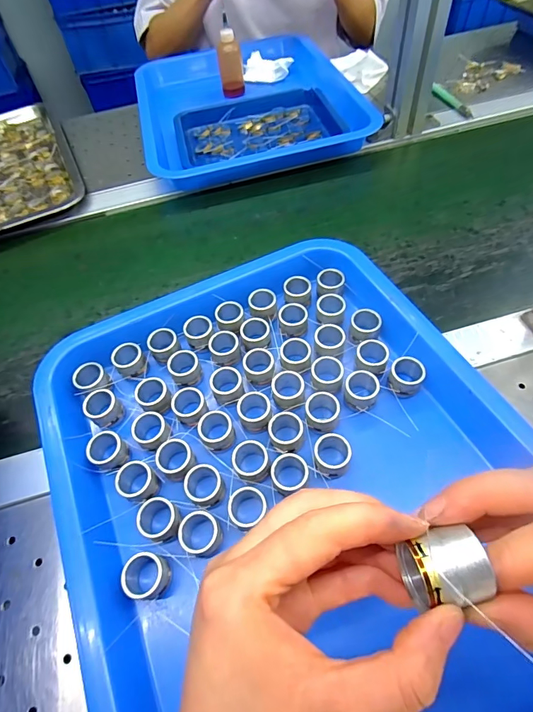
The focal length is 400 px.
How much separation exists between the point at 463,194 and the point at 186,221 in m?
0.324

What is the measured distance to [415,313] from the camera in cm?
32.1

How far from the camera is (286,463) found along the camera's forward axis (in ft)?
0.948

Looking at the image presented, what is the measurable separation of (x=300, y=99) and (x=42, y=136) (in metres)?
0.391

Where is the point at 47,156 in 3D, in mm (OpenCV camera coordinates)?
(-313, -286, 564)

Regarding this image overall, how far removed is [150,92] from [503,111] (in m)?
0.529

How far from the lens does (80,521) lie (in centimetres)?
25.6

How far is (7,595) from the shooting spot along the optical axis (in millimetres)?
266

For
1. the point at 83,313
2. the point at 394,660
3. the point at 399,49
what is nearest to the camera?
the point at 394,660

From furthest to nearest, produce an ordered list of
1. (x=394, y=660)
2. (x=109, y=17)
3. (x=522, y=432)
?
(x=109, y=17)
(x=522, y=432)
(x=394, y=660)

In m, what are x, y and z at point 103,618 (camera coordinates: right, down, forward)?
(-0.092, 0.148, 0.229)

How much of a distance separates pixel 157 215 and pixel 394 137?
32.5 cm

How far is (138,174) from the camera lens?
0.545 meters

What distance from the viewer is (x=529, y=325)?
0.347 metres

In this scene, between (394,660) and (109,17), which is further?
(109,17)

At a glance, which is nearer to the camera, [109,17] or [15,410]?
[15,410]

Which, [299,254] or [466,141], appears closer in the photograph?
[299,254]

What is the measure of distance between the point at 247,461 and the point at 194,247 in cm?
25.7

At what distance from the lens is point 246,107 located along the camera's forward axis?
1.876 feet

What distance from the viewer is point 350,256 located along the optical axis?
0.359 m

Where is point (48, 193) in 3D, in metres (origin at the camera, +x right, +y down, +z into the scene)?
(-0.280, -0.209, 0.509)

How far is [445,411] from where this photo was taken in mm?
301

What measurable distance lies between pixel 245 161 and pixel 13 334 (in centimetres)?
33.4
